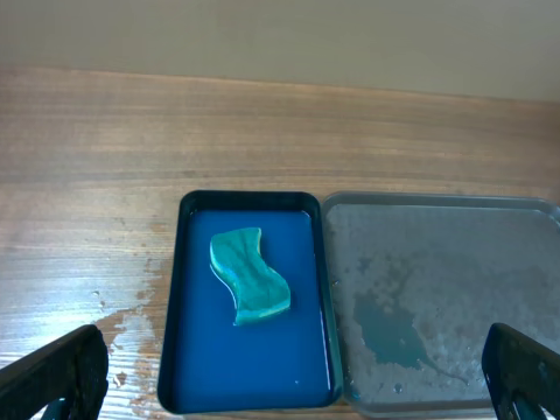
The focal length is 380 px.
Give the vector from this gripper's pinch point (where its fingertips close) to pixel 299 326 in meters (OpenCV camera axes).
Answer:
(0.020, 0.105, 0.357)

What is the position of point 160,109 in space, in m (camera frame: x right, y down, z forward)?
(-0.205, -0.173, 0.658)

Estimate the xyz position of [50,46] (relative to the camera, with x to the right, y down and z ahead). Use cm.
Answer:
(-39.3, -28.2, 66.2)

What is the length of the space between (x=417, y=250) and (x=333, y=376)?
0.216 m

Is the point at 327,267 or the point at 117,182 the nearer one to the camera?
the point at 327,267

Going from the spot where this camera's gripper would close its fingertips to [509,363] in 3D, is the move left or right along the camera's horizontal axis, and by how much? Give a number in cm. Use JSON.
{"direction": "right", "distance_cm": 4.8}

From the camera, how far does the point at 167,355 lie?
1.362ft

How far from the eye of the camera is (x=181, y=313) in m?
0.452

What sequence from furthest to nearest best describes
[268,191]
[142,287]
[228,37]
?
1. [228,37]
2. [268,191]
3. [142,287]

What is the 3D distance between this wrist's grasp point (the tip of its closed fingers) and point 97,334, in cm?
4.8

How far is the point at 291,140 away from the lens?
63.8 centimetres

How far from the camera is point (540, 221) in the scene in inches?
22.67

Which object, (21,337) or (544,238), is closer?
(21,337)

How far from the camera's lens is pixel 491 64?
2.278ft

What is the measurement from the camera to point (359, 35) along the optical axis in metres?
0.647

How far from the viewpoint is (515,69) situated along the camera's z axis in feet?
2.311

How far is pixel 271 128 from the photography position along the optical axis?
650 millimetres

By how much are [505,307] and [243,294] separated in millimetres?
347

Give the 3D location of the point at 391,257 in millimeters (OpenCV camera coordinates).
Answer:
(155, 65, 518)

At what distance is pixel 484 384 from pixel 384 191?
0.292 metres

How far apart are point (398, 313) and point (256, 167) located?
30.0 centimetres

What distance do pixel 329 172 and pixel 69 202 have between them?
381 mm

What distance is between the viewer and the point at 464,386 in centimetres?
42.6

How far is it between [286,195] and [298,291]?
131 millimetres

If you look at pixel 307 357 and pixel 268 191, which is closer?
pixel 307 357

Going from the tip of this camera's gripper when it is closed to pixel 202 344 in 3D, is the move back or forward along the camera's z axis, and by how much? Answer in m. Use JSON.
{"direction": "forward", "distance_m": 0.338}

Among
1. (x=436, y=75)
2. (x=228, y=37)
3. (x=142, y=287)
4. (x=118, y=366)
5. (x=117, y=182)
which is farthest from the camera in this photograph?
(x=436, y=75)
